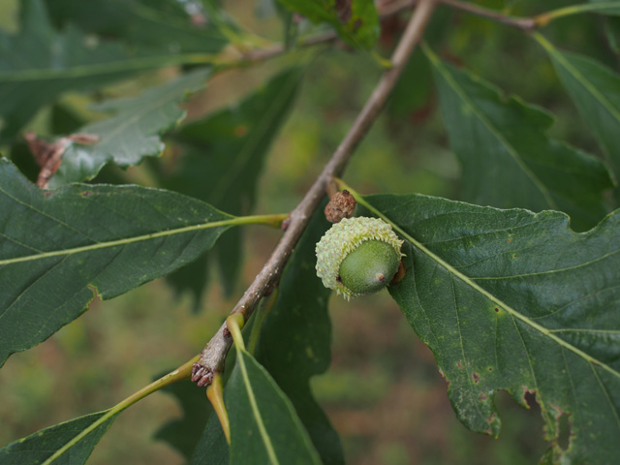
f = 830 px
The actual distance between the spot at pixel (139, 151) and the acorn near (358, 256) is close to 5.9 cm.
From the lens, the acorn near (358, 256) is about 15.9 cm away.
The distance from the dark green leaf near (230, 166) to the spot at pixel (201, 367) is 10.6 cm.
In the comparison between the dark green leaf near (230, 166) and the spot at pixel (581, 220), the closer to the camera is the spot at pixel (581, 220).
